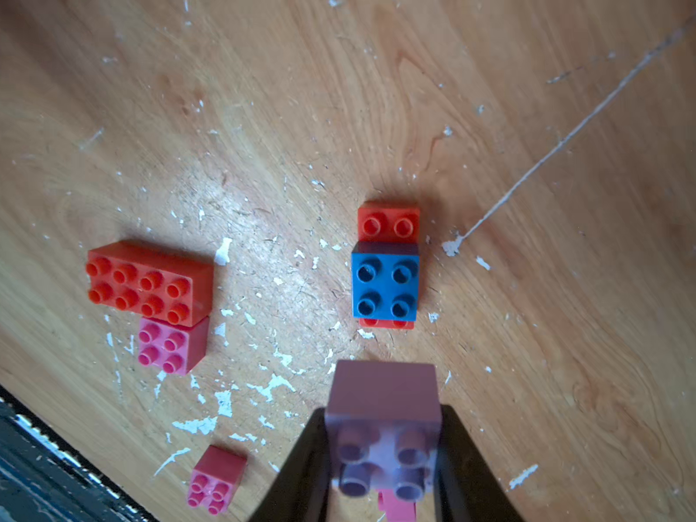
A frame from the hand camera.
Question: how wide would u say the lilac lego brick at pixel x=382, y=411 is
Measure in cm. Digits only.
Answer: 3.1

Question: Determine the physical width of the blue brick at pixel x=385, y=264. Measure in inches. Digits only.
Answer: 1.2

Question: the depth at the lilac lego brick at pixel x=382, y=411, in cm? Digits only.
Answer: 8.2

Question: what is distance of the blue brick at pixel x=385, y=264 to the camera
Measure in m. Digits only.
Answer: 0.136

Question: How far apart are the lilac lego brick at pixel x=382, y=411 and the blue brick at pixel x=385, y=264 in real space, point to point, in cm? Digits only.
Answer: 6.5

